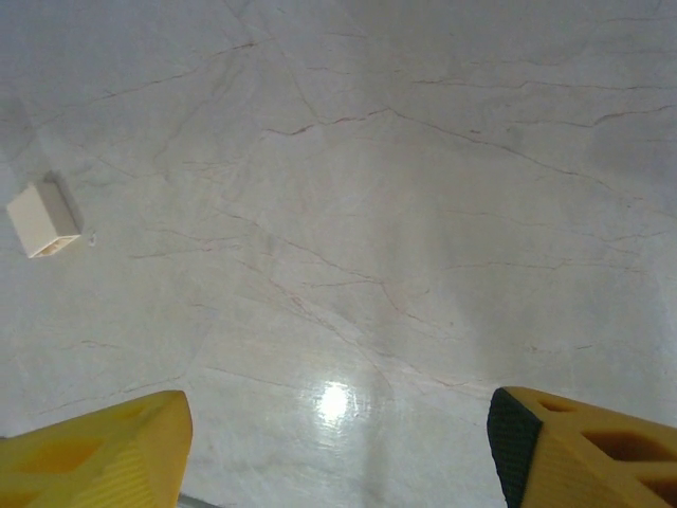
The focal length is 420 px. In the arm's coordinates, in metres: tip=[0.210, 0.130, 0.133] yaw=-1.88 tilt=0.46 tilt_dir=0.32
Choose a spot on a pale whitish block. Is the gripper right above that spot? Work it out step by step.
Pale whitish block: at (38, 212)
Where the gripper would land: (407, 302)
Gap right in the image ≈ -0.233 m
Gap up in the image ≈ 0.049 m
Image right, in the arm's axes = (cos(yaw), sin(yaw)) = (cos(-1.88), sin(-1.88)) = (-0.304, -0.953)
Image up, in the arm's axes = (-sin(yaw), cos(yaw)) = (0.953, -0.304)
Move = gap right × image right + gap up × image up = -0.233 × (-0.304, -0.953) + 0.049 × (0.953, -0.304) = (0.118, 0.207) m
Target = tip + move = (0.210, 0.130) + (0.118, 0.207) = (0.328, 0.337) m
Distance to move = √(0.118² + 0.207²) = 0.238 m
Lined up (within 0.02 m)? 0.238 ≥ 0.02, so no
